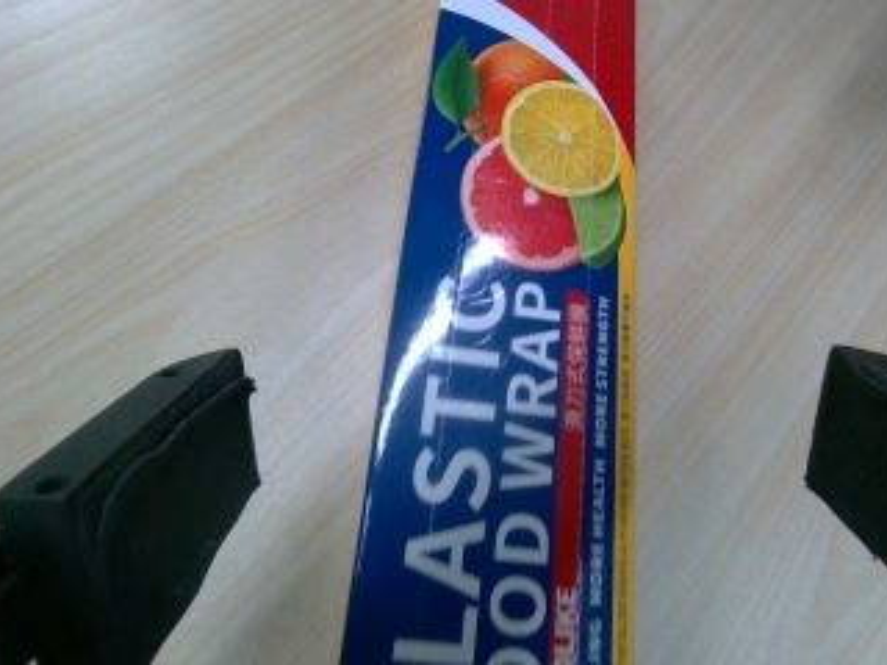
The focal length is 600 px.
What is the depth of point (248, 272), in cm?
16.8
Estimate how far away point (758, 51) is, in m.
0.23
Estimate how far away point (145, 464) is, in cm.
6.5
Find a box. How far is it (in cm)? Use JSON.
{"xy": [494, 572], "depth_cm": 10.4}
